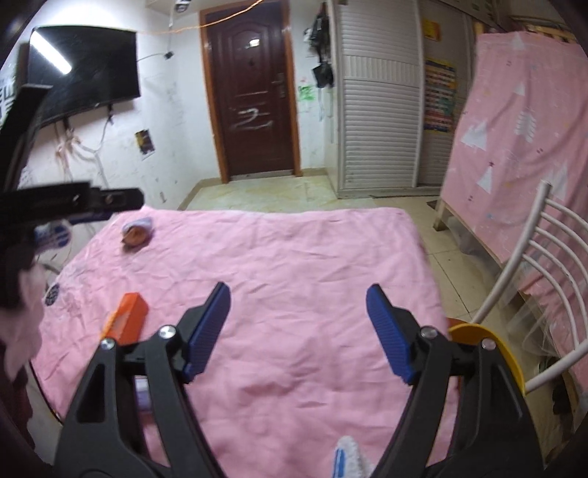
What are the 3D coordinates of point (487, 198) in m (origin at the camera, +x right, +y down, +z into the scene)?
(1.064, -0.189, 0.927)

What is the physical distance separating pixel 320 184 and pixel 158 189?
5.030ft

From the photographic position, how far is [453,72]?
4.217ft

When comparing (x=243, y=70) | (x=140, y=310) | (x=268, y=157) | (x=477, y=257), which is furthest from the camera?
(x=268, y=157)

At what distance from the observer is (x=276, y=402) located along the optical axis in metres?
0.132

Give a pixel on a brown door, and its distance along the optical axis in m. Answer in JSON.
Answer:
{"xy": [254, 99], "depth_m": 1.998}

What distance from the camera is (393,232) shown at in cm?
27.4

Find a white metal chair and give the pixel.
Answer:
(518, 252)

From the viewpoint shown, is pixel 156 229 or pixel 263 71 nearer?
pixel 156 229

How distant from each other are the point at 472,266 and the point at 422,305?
56.58 inches

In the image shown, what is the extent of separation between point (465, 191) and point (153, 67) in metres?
2.529

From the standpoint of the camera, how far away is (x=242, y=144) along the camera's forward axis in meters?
2.264

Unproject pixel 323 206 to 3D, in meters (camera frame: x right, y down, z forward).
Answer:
(0.214, -0.215, 1.879)

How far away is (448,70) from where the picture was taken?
4.209ft

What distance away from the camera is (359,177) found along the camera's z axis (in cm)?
186.6

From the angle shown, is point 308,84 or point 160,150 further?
point 308,84

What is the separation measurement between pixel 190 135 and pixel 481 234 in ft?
8.809

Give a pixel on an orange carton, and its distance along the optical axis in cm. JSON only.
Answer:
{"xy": [127, 318], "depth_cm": 16.5}

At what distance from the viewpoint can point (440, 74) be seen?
1.314 meters

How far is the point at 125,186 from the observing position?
1150 millimetres
